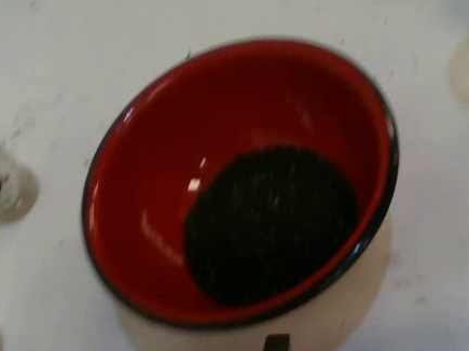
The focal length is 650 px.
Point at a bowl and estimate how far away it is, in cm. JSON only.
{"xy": [240, 186], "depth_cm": 36.2}
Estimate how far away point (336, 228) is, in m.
0.33
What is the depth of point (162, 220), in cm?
36.3
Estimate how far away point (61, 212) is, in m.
0.41
